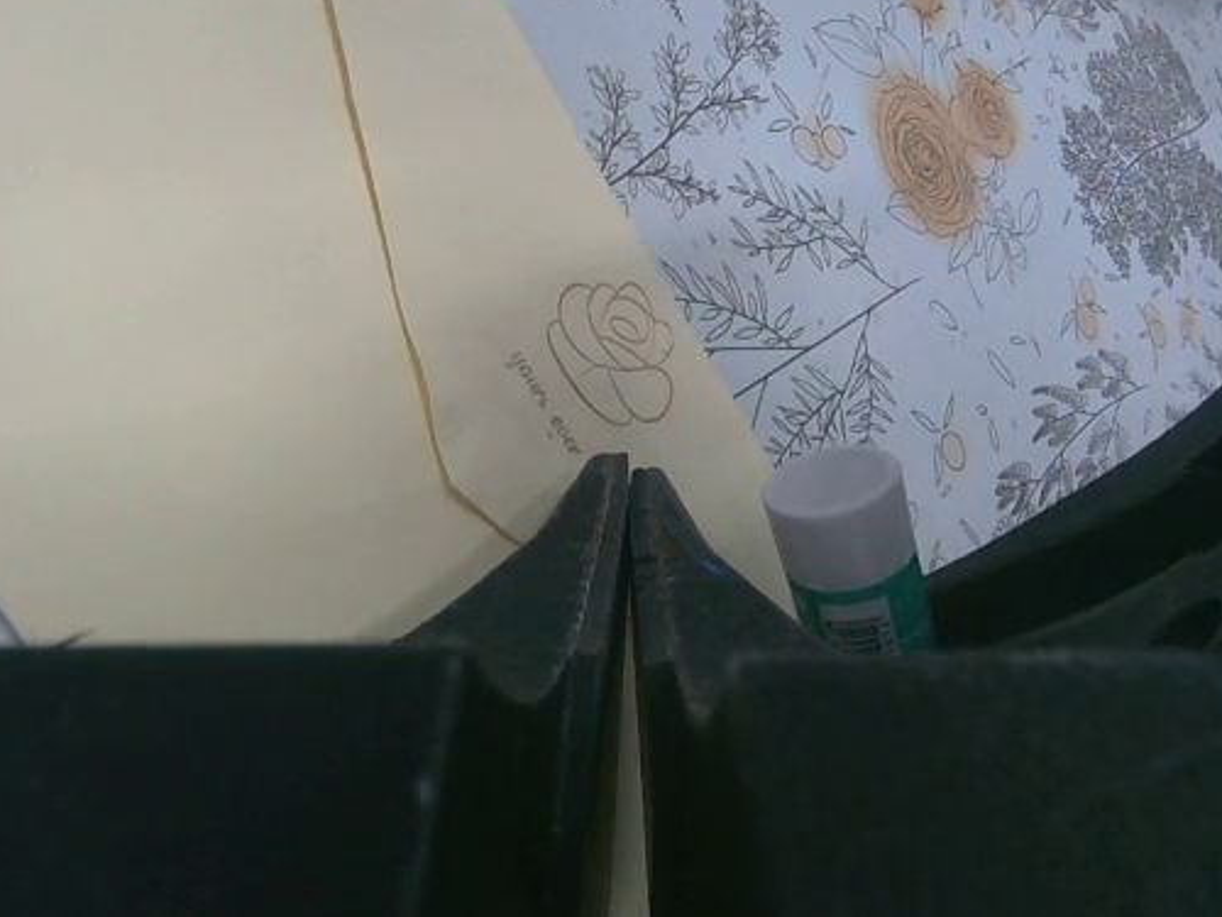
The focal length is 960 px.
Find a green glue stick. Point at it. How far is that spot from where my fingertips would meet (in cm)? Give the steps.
Where the fingertips would meet: at (627, 487), depth ~ 14.9 cm
Green glue stick: at (837, 507), depth ~ 12.8 cm
Ahead = object depth - fingertip depth = 12.8 - 14.9 = -2.1 cm
Right of the fingertips ~ 2.8 cm
Down from the fingertips ~ 0.0 cm
Distance = sqrt(ahead**2 + right**2 + down**2) = sqrt((-2.1)**2 + 2.8**2 + 0.0**2) = 3.5 cm
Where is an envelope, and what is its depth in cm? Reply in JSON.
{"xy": [272, 301], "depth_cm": 12.8}
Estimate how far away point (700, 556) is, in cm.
10.4
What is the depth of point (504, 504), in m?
0.142
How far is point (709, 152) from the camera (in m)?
0.192
